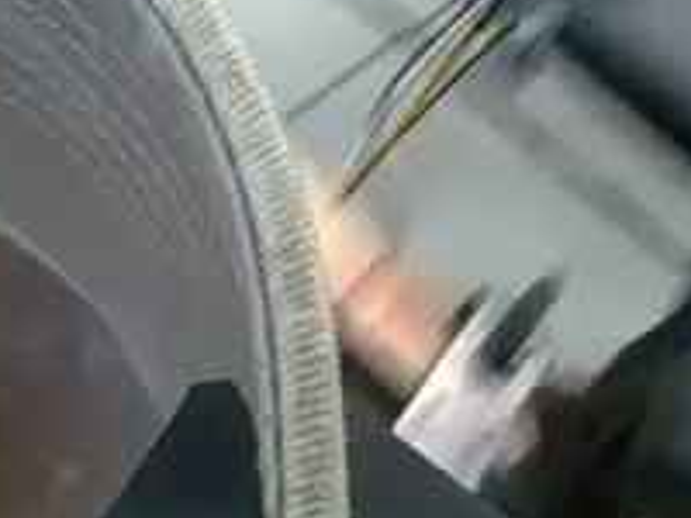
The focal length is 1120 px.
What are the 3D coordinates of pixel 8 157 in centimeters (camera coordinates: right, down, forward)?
(-4.7, -1.4, 15.1)

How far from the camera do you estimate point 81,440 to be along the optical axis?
0.19m

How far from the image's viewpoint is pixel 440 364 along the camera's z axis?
712 mm

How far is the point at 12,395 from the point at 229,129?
12.4 centimetres

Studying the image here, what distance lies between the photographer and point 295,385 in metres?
0.08

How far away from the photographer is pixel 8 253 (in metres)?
0.18

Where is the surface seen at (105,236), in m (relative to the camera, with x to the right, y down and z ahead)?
(-0.033, -0.003, 0.148)

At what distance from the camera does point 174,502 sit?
79mm

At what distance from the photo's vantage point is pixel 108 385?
17.6cm

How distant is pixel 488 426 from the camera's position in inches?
25.42

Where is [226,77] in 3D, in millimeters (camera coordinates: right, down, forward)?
(-10, -15, 89)

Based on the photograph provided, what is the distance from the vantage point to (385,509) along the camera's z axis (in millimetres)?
81

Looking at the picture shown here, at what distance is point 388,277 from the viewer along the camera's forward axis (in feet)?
2.61
